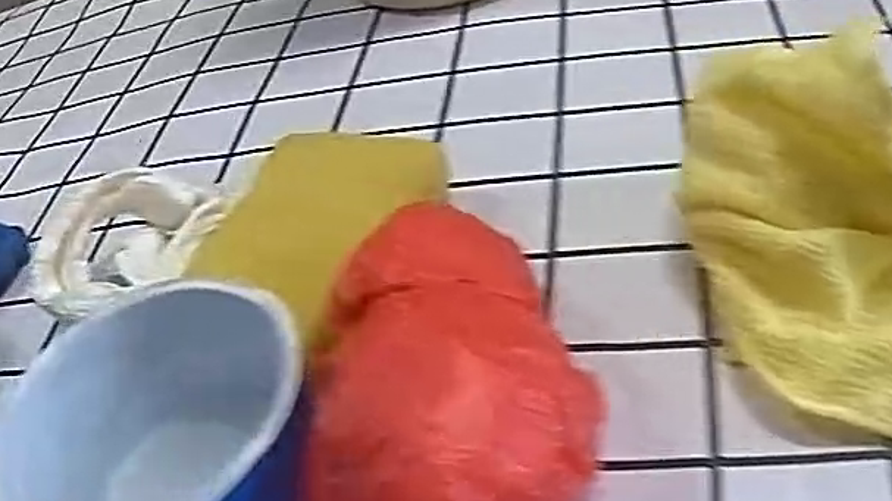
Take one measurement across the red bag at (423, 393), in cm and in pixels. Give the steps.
Actual size: about 6.4 cm
Edge pixels: (318, 367), (602, 438)
Size in the image = sqrt((602 - 318)^2 + (438 - 367)^2) = 293 px
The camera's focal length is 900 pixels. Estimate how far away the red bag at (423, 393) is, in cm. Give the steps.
Distance from the camera = focal length * actual size / size in the image = 900 * 6.4 / 293 = 19.7 cm
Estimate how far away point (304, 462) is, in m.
0.189
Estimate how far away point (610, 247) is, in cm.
26.3
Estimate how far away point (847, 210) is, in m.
0.204
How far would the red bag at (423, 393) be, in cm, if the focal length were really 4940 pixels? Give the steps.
Distance from the camera = focal length * actual size / size in the image = 4940 * 6.4 / 293 = 107.9 cm
